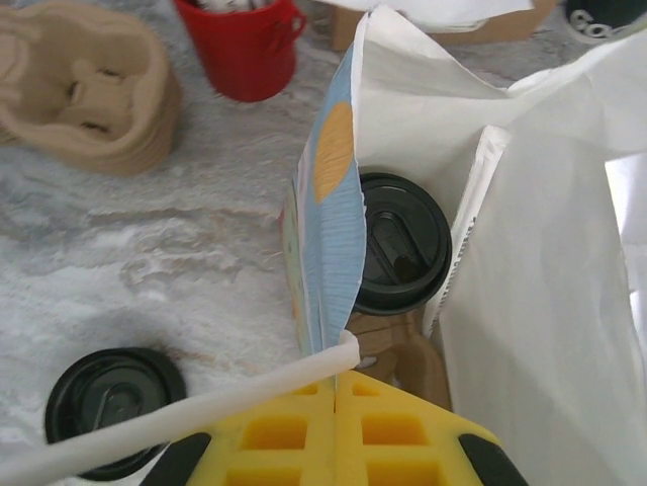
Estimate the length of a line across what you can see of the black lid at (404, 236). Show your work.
Actual span: about 7.6 cm
Edges: (401, 312), (408, 180)
Span in pixels = sqrt((408 - 401)^2 + (312 - 180)^2) = 132 px
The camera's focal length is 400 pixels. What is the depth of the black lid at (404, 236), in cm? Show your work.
Depth = focal length * actual span / span in pixels = 400 * 7.6 / 132 = 23.0 cm
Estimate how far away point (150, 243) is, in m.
0.358
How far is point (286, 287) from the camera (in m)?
0.358
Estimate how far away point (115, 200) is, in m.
0.362
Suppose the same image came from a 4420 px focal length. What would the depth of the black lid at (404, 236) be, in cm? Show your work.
Depth = focal length * actual span / span in pixels = 4420 * 7.6 / 132 = 254.5 cm
